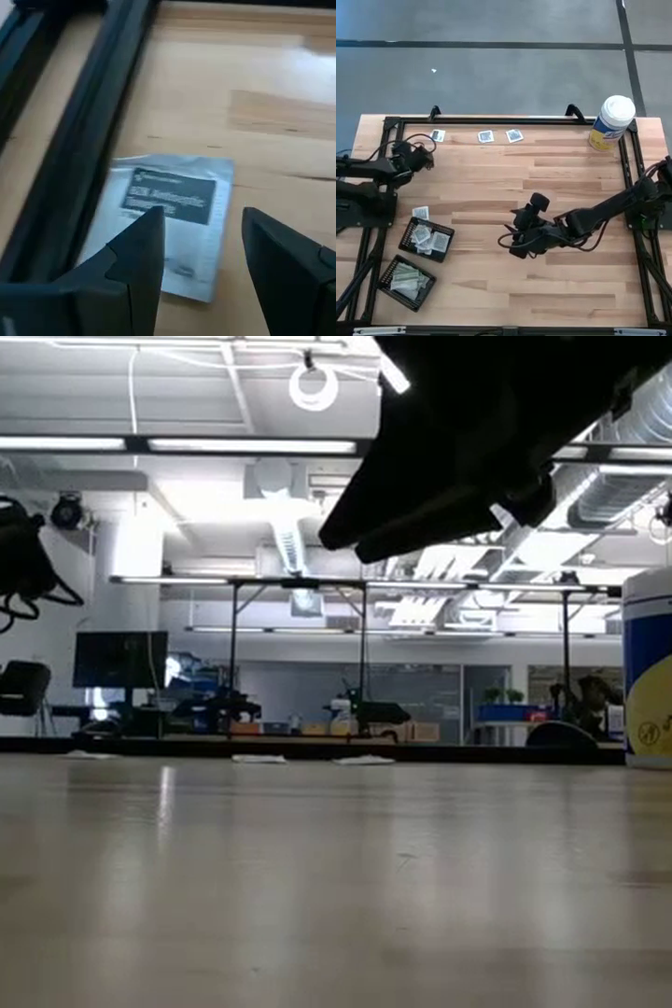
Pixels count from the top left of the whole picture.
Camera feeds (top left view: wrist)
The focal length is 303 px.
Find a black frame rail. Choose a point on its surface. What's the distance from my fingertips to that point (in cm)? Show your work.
Where the fingertips would meet: at (207, 224), depth ≈ 11.0 cm
Black frame rail: at (71, 159), depth ≈ 13.1 cm
Ahead = object depth - fingertip depth = 13.1 - 11.0 = 2.1 cm
Right of the fingertips ≈ -5.7 cm
Down from the fingertips ≈ -2.4 cm
Total distance = √(ahead² + right² + down²) = √(2.1² + (-5.7)² + (-2.4)²) = 6.5 cm
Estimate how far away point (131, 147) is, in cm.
14.8
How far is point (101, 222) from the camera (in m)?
0.130
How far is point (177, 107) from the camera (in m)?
0.158
